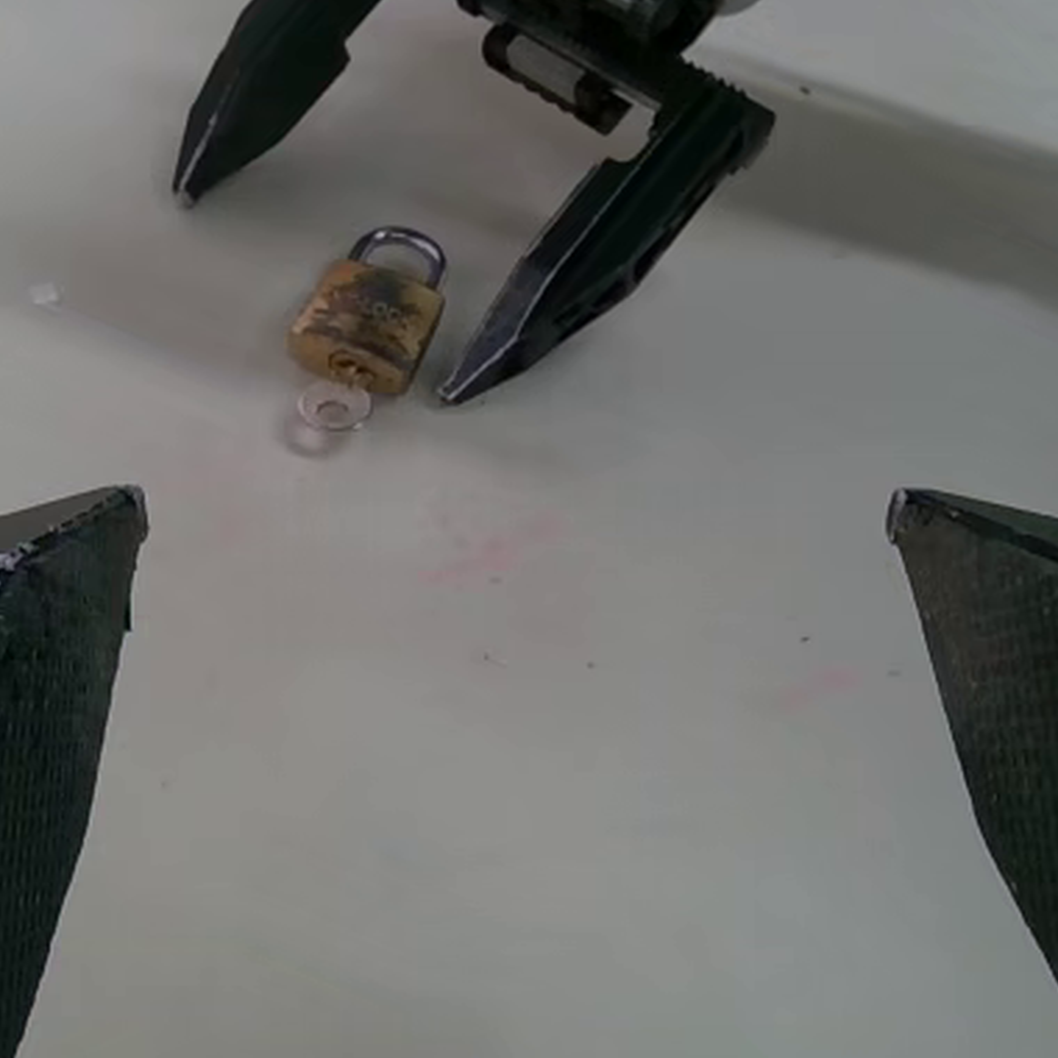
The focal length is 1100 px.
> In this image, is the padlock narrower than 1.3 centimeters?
no
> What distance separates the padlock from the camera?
19.9 centimeters
